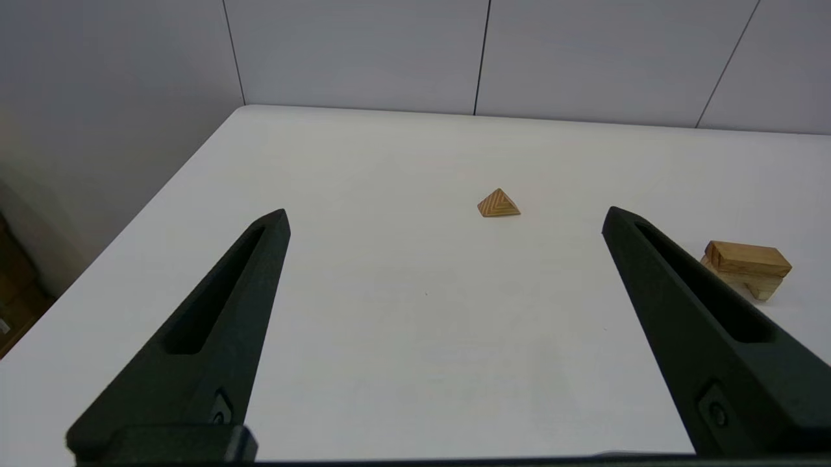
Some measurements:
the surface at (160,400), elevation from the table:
22.4 cm.
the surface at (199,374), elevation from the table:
22.4 cm.
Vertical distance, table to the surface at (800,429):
22.9 cm.
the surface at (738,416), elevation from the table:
22.3 cm.
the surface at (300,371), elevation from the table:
0.0 cm.
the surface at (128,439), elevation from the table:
22.6 cm.
